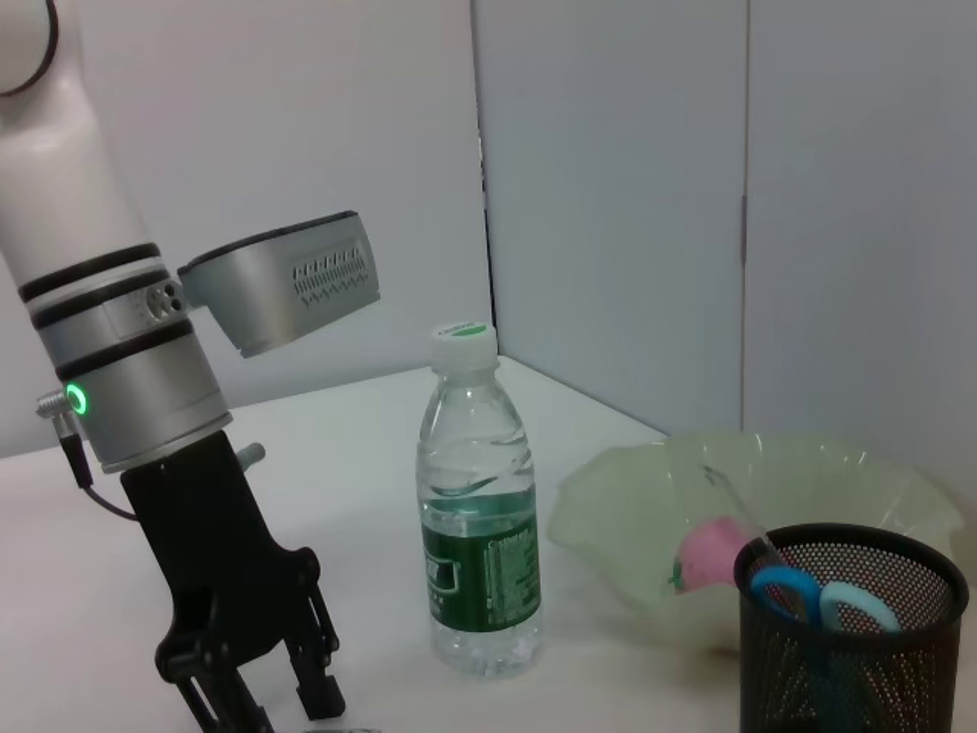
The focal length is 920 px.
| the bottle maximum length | 18.1 cm |
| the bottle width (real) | 5.8 cm |
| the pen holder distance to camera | 32.3 cm |
